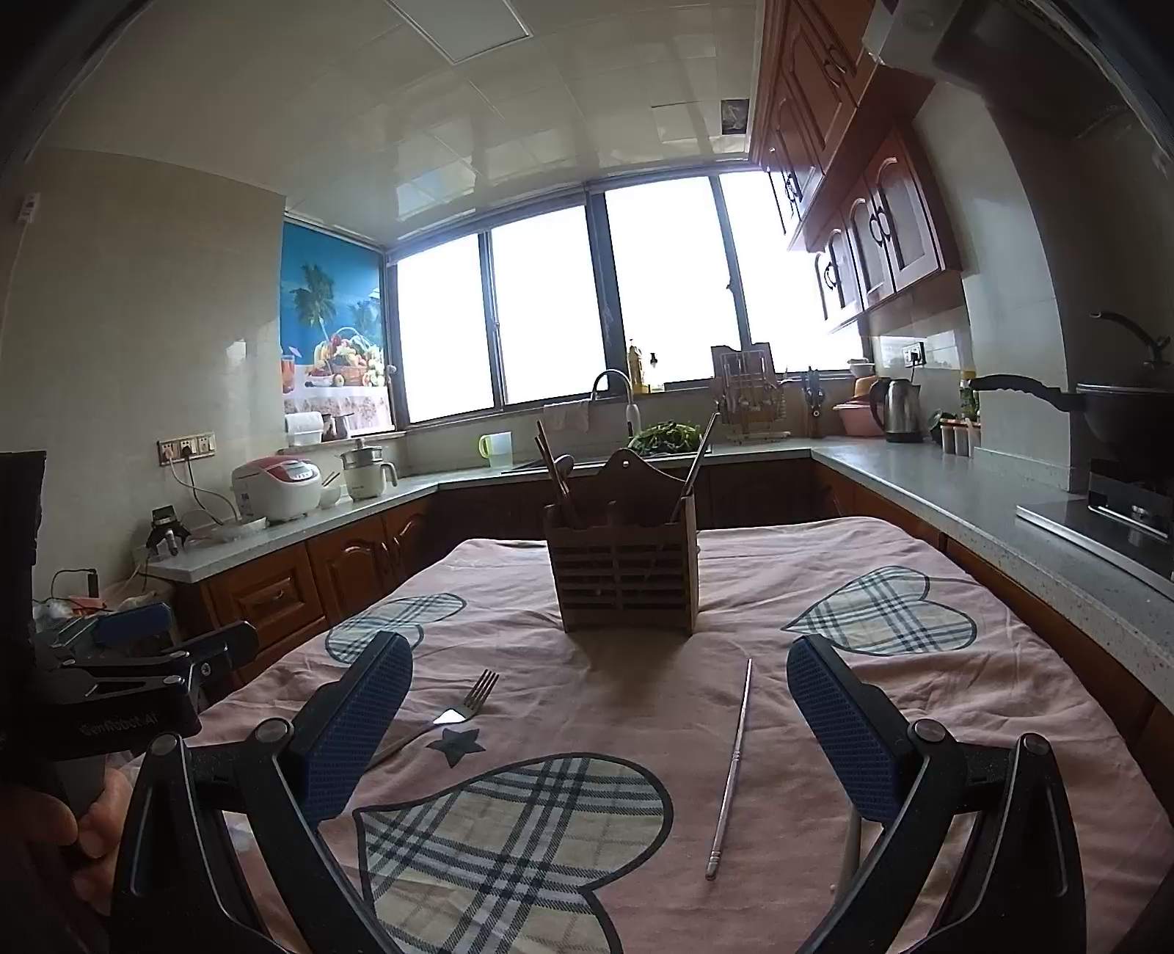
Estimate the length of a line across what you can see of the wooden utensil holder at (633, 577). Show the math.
Actual size ≈ 14.8 cm
Edge pixels: (554, 575), (697, 564)
Size in the image = √((697 - 554)² + (575 - 564)²) = 143 px
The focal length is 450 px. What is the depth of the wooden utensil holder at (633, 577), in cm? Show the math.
Depth = focal length × actual size / size in the image = 450 × 14.8 / 143 = 46.6 cm
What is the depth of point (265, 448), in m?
1.47
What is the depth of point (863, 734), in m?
0.07
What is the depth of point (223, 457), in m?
1.25
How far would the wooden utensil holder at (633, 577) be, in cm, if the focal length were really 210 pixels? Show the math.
Depth = focal length × actual size / size in the image = 210 × 14.8 / 143 = 21.7 cm
